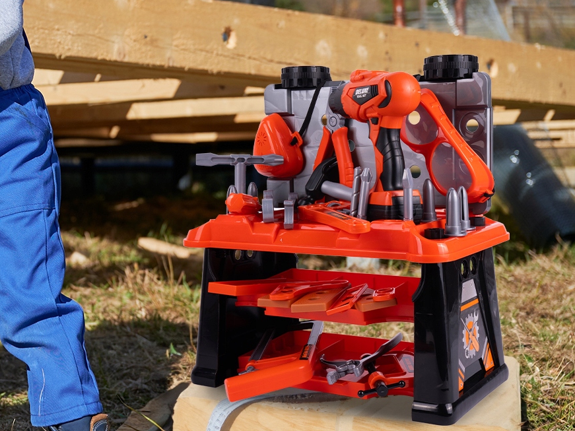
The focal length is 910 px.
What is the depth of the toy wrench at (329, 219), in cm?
178.2
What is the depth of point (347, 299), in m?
1.783
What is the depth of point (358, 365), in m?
1.816
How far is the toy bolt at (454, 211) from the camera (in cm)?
171.1
